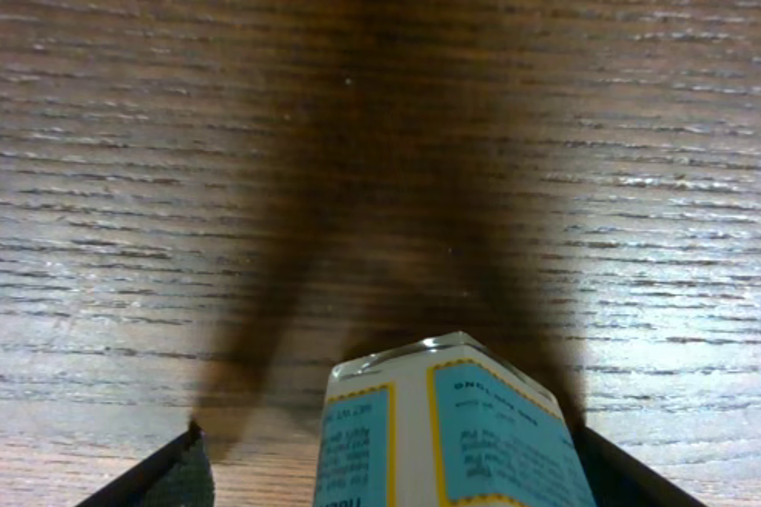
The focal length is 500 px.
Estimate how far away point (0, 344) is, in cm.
8.3
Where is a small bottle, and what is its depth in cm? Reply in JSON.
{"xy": [453, 476], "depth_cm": 5.7}
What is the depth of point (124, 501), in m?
0.067
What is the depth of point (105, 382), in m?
0.088
